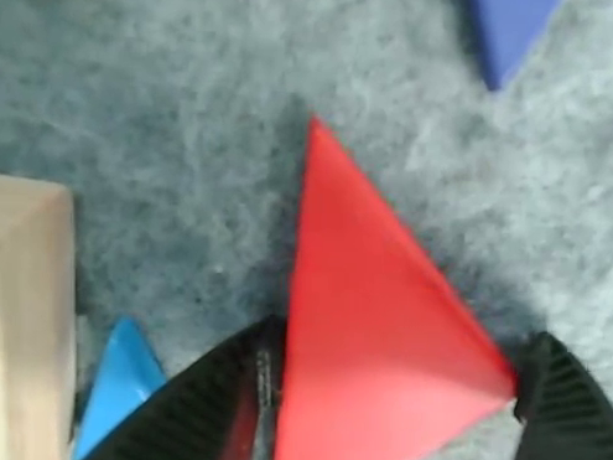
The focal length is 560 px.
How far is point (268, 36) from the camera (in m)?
0.096
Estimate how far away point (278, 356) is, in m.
0.109
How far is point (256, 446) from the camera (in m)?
0.125
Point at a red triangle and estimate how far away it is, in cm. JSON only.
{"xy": [393, 368], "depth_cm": 10.7}
